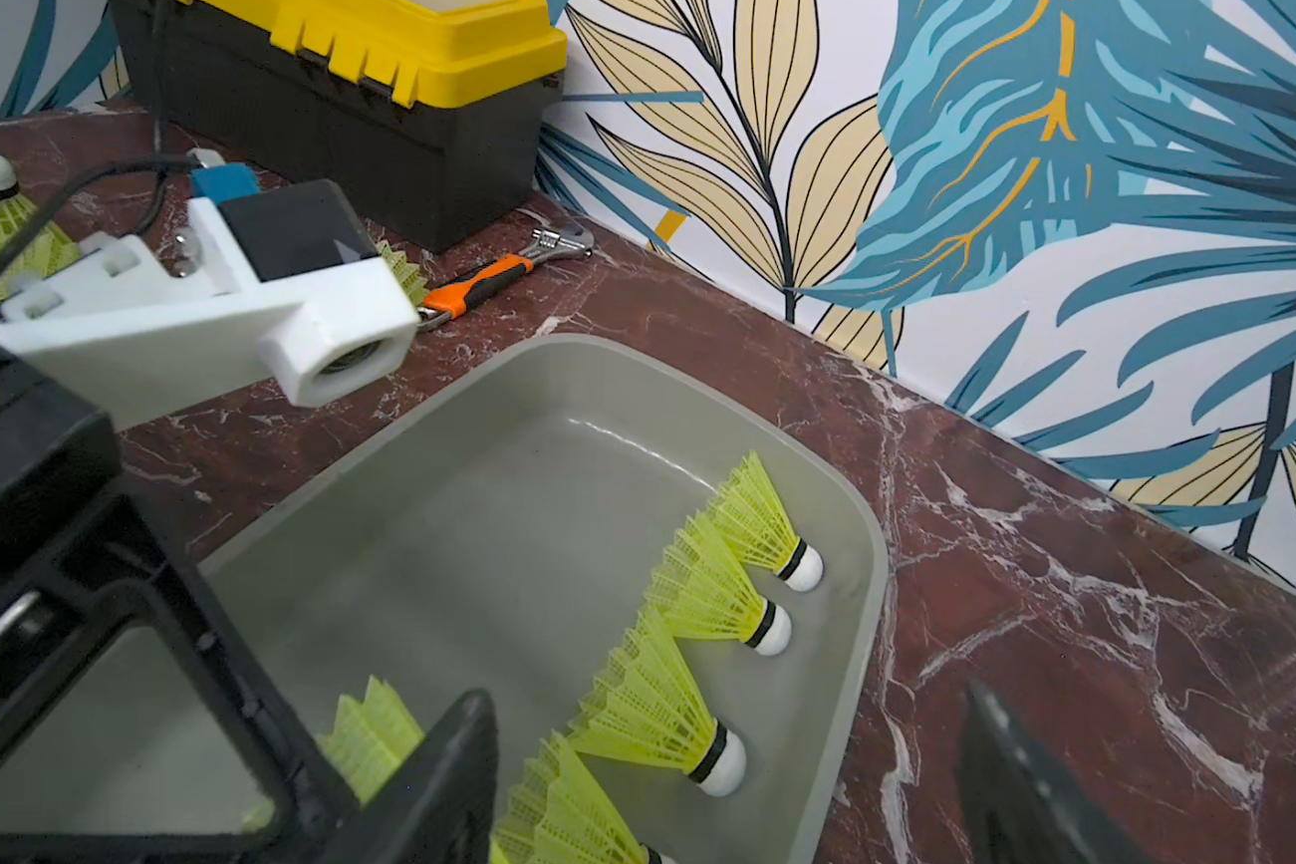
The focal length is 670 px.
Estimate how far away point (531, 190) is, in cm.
66.8
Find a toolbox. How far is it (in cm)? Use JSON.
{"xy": [359, 62], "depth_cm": 47.0}
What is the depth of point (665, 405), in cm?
44.4
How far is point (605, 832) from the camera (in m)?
0.261
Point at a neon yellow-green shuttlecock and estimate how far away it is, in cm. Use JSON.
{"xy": [645, 718], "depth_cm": 29.7}
